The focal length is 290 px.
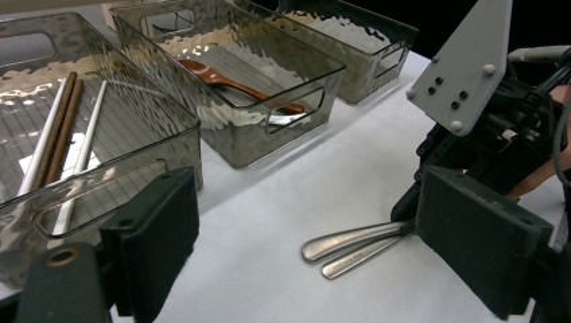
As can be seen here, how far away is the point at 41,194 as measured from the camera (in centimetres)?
16.2

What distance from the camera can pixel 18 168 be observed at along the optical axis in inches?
10.26

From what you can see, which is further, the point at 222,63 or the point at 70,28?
the point at 222,63

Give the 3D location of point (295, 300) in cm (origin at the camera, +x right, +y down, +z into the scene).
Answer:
(0.7, 10.2, 21.4)

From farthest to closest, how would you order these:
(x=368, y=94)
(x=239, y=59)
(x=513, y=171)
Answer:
(x=239, y=59) → (x=368, y=94) → (x=513, y=171)

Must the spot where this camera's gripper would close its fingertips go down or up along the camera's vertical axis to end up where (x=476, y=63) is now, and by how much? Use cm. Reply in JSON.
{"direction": "up", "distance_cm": 6.3}

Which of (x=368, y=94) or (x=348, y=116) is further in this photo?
(x=368, y=94)

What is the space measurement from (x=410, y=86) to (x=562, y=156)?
301 millimetres

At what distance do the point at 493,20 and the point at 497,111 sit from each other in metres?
0.050

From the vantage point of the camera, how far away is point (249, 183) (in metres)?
0.286

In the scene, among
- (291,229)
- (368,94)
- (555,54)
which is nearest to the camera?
(555,54)

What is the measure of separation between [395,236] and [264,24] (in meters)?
0.307

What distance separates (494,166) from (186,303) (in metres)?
0.234

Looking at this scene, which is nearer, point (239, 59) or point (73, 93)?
point (73, 93)

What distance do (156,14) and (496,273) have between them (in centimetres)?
45.5

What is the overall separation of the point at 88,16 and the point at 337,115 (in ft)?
1.529

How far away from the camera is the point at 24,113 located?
31.2cm

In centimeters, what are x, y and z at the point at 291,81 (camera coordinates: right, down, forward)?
(0.8, -11.0, 39.8)

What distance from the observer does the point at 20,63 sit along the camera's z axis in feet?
1.081

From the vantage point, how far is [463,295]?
0.234 m

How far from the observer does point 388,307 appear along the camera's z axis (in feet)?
0.719

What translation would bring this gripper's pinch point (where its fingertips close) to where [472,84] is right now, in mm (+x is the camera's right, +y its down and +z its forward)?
(96, -52, 51)

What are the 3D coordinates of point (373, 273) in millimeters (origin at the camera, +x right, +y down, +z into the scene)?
(72, 91, 237)

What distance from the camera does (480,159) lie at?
0.208 m

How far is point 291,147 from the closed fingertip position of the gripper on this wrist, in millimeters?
219

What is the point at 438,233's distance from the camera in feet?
0.290

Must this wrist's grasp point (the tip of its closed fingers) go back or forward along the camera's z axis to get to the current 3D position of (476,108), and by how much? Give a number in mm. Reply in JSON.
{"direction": "forward", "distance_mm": 48}
